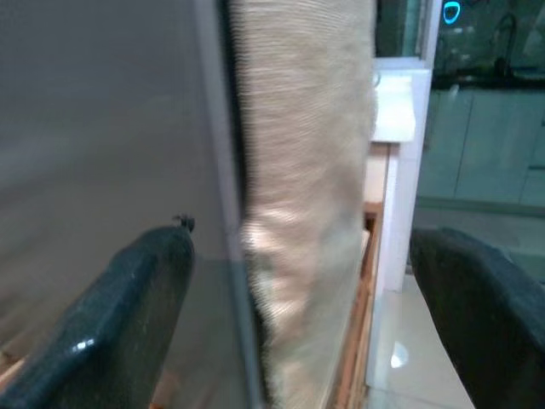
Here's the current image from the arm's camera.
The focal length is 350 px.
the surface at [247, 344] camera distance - 0.23 m
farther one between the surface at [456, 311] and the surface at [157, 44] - the surface at [157, 44]
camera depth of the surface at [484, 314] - 0.07 m
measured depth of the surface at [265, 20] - 0.14 m
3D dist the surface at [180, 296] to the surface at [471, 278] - 0.07 m
